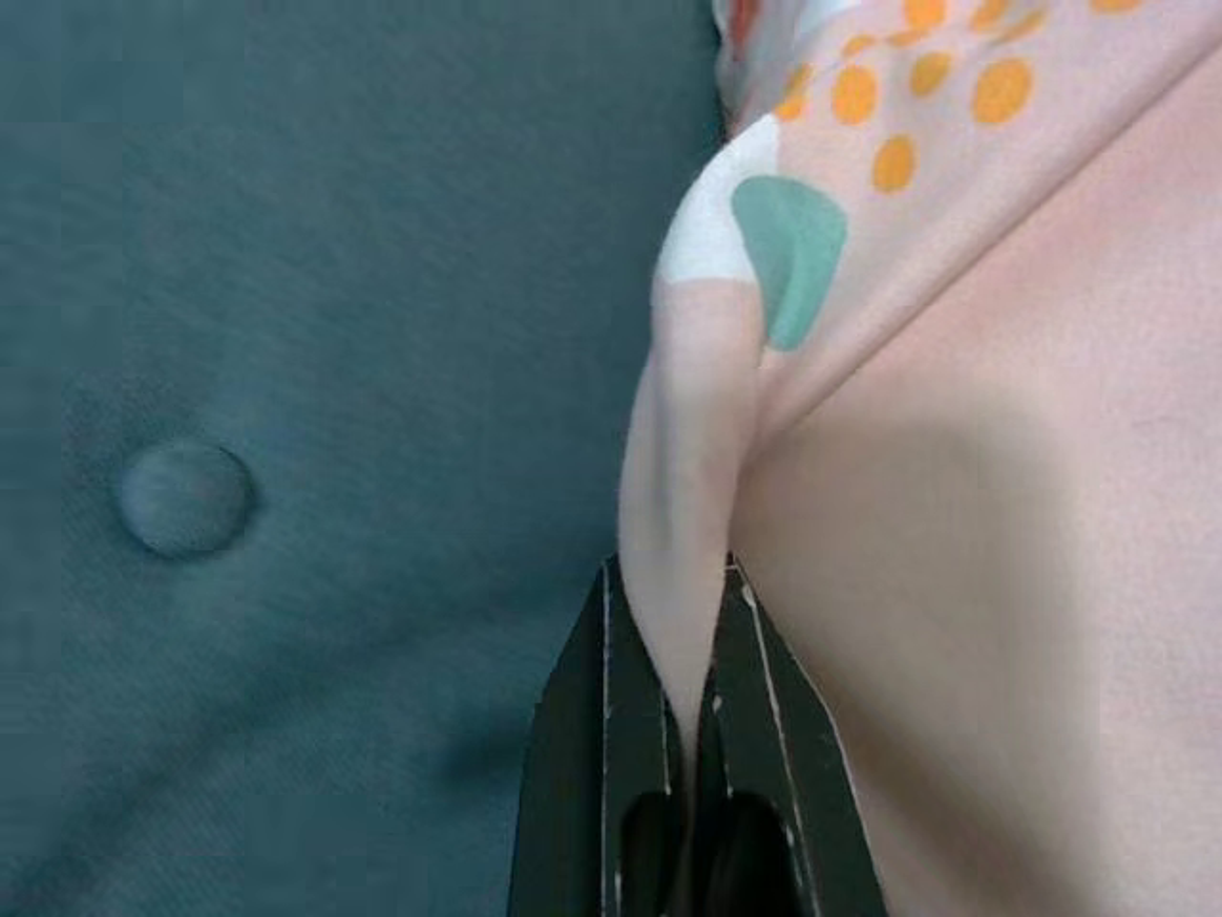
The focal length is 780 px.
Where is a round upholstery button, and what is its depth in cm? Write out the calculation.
Pixel: (186, 497)
Opposite edges: (179, 437), (196, 555)
Span in the image = sqrt((196 - 179)^2 + (555 - 437)^2) = 119 px
True span ≈ 2.1 cm
Distance = focal length * true span / span in the image = 780 * 2.1 / 119 = 13.8 cm
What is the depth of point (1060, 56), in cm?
9.7
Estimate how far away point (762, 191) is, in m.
0.097
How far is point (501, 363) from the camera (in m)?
0.174
